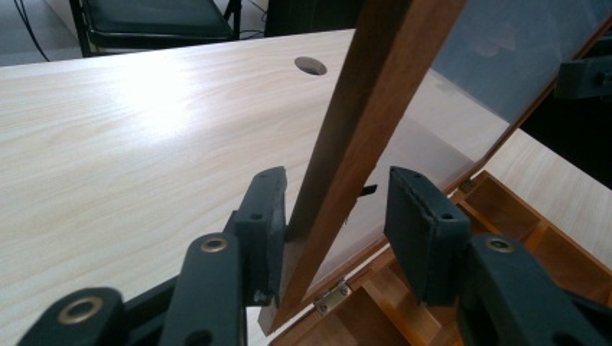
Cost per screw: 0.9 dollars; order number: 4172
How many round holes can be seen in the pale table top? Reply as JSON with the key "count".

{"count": 1}

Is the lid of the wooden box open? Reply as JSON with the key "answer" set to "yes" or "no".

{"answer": "yes"}

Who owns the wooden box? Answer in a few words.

Can't tell from the photo.

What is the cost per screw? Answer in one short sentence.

Each screw costs 0.9 dollars.

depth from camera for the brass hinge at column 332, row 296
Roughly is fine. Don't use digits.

One hundred seventy-five millimetres.

